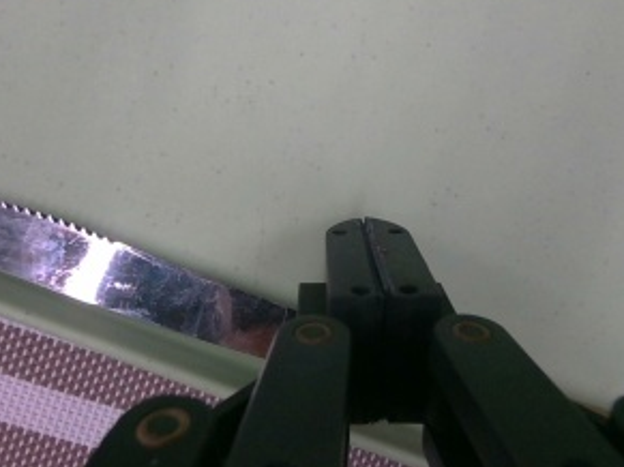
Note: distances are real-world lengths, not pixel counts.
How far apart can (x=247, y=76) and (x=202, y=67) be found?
0.011 meters

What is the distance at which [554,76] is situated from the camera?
121 millimetres

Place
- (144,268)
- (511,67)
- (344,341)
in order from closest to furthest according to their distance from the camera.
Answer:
(344,341) → (144,268) → (511,67)

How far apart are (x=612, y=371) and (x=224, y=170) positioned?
116mm

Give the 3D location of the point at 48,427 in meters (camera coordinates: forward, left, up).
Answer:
(0.118, 0.066, -0.048)

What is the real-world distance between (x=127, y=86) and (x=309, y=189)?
52 mm

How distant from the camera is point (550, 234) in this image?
126mm

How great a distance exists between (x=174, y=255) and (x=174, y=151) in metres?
0.032

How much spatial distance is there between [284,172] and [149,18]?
5.0 centimetres

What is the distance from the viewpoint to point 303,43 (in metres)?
0.117

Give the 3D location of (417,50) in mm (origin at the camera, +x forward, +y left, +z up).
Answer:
(119, -27, 48)

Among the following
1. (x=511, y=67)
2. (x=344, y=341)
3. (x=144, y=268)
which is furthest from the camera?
(x=511, y=67)

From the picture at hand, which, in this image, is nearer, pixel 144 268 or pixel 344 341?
pixel 344 341

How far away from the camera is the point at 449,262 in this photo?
0.117 meters

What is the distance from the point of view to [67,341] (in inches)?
4.57

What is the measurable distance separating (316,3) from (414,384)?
9.3 cm

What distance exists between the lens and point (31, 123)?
0.377ft

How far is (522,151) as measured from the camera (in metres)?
0.123

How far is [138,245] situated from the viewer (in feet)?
0.327

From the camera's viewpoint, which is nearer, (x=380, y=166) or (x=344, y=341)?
(x=344, y=341)

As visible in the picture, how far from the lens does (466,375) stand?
0.061m

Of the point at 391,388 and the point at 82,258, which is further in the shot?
the point at 82,258

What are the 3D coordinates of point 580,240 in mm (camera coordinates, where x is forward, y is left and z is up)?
(126, -74, -2)
